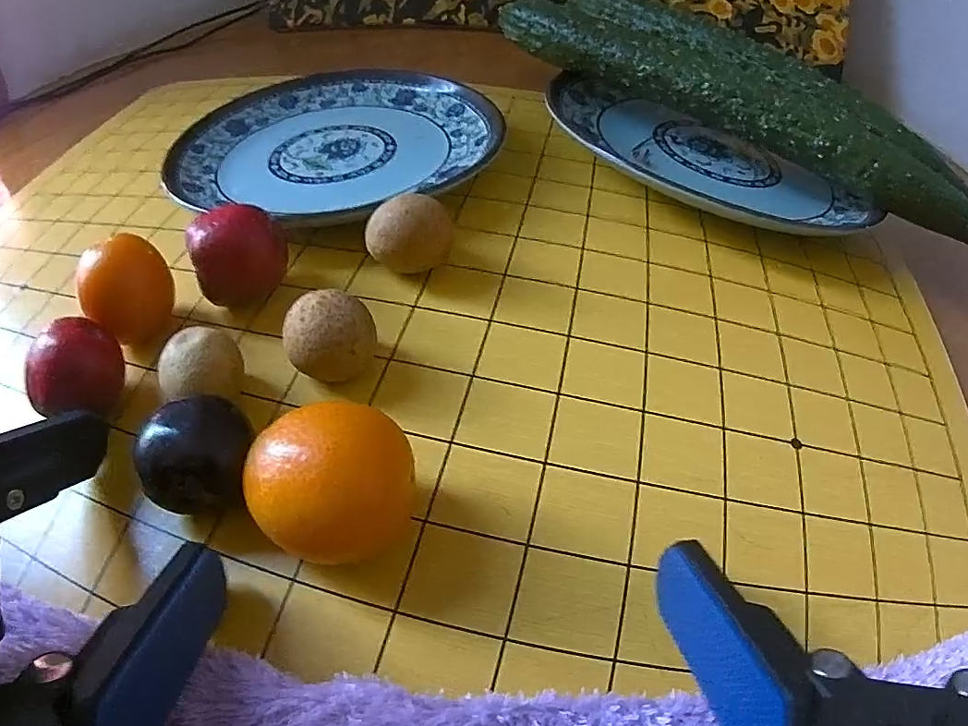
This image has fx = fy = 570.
- Give your best guess for how wide the big orange at x=332, y=475 is. A rough figure will do.
- 3 centimetres.
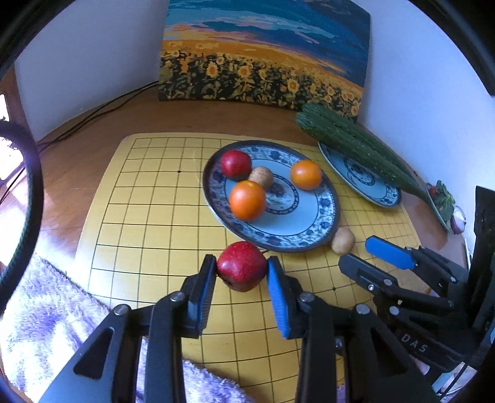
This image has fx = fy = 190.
- Give your best guess for how wide the orange at x=248, y=197 is. A rough figure will do.
- 3 centimetres.
